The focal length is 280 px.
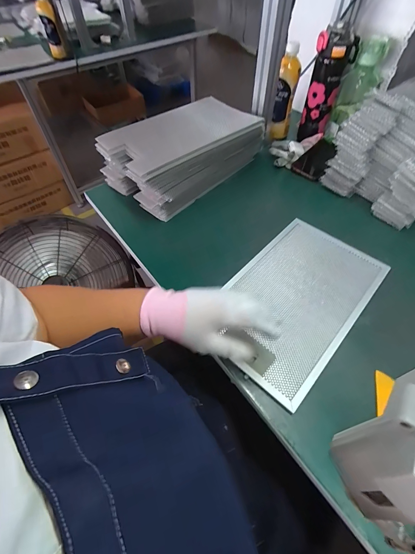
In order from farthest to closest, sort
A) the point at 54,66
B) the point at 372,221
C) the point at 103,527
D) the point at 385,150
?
1. the point at 54,66
2. the point at 372,221
3. the point at 385,150
4. the point at 103,527

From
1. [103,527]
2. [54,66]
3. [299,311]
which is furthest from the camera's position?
[54,66]

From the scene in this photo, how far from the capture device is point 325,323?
1.494 ft

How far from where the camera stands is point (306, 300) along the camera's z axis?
48.8 centimetres

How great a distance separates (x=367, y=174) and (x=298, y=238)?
0.750ft

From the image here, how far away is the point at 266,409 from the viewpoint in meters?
0.388

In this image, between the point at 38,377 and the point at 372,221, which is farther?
the point at 372,221

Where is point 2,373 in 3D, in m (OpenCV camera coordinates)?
(-0.140, 0.066, 0.189)

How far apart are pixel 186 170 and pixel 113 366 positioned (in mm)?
458

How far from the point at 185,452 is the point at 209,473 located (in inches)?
1.14

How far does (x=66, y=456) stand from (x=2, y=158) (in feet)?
5.378

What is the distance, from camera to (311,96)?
71.7 cm

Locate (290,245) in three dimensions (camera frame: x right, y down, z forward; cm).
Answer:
(16.9, -6.4, 56.4)

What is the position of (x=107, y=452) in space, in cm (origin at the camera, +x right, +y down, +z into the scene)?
(-6.8, 12.0, 18.9)

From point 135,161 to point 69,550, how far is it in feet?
2.016

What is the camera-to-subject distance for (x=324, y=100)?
700mm

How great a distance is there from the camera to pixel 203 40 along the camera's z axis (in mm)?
1798

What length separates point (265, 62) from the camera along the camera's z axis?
2.038 ft

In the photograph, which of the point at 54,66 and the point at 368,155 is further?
the point at 54,66

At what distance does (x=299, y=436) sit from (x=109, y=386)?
0.280 meters

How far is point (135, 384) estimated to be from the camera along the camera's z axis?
9.65 inches

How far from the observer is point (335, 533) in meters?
0.401

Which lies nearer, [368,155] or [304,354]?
[304,354]
